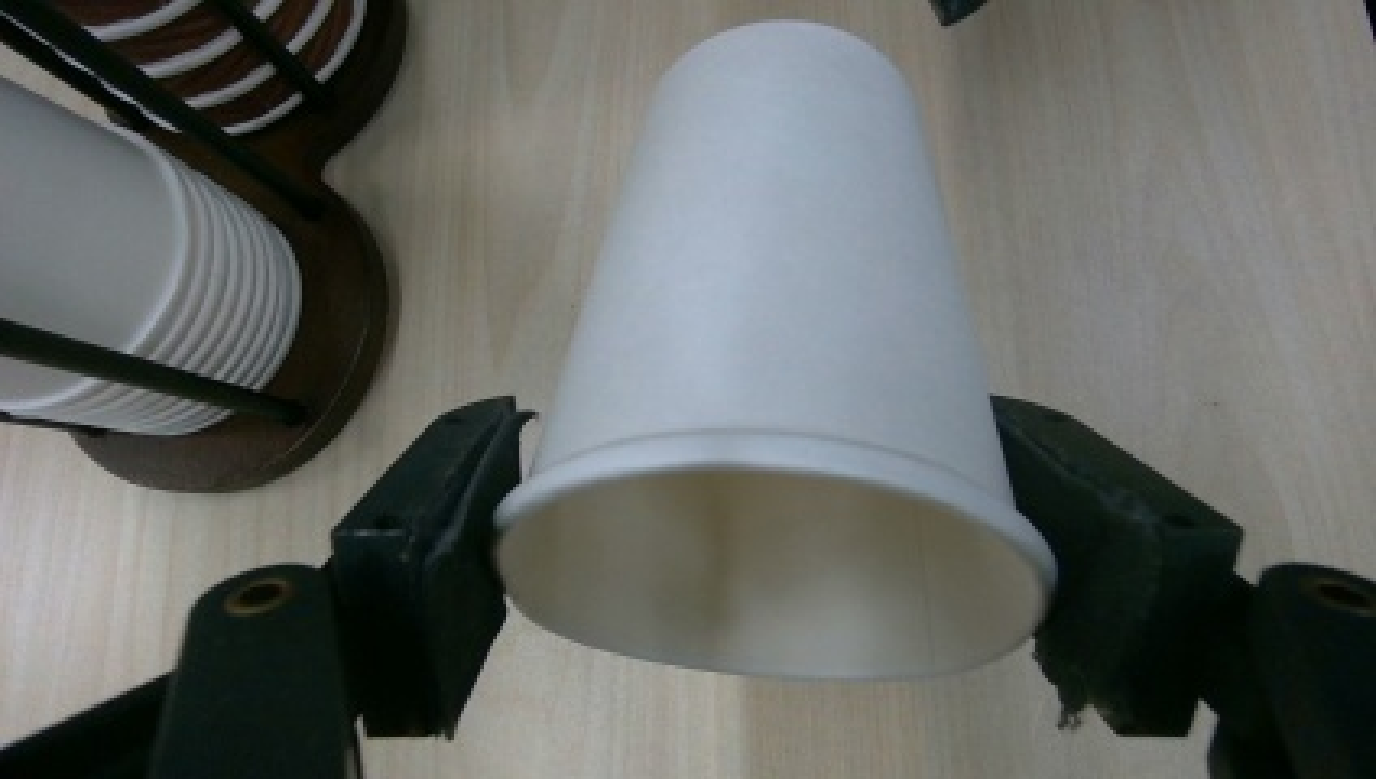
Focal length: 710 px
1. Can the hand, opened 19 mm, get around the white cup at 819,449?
no
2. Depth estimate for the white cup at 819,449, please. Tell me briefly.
The estimated depth of the white cup at 819,449 from the camera is 57 mm.
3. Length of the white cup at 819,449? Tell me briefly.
The overall length of the white cup at 819,449 works out to 77 mm.
